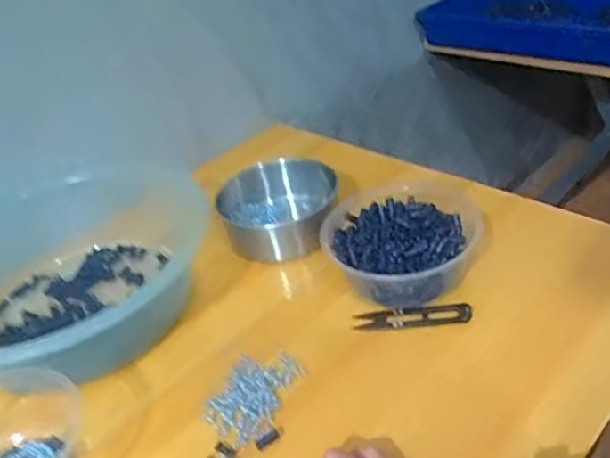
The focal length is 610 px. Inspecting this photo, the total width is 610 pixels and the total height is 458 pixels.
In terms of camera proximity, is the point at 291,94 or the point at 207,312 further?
the point at 291,94

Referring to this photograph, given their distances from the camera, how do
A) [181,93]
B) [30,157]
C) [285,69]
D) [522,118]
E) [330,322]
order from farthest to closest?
[522,118]
[285,69]
[181,93]
[30,157]
[330,322]

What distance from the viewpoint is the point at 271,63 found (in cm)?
83.4

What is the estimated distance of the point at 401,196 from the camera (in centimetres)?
57.1

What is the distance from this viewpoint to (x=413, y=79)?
1012 mm

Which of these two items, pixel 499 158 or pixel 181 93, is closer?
pixel 181 93

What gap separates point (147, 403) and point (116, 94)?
1.110ft

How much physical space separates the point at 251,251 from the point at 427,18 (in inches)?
19.27

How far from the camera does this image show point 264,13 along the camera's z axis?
802 millimetres

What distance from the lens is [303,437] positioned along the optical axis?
1.455 feet

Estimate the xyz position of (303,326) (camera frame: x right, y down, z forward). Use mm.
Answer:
(-1, 86, 538)

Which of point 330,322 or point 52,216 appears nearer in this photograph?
point 330,322

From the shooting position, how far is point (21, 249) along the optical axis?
642mm

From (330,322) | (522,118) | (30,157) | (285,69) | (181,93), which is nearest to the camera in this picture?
(330,322)

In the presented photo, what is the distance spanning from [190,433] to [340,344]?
0.14 metres

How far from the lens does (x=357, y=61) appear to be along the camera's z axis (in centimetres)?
94.6

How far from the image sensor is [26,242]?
0.64m

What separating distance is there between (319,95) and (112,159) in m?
0.38

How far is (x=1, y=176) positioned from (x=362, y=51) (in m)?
0.55

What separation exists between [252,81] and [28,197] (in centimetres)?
32.2

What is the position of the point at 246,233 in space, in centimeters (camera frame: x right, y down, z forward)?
(-5.7, 0.5, 59.5)

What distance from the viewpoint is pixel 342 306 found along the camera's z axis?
0.55 m

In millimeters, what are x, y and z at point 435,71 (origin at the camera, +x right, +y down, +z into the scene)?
(226, -271, 1034)
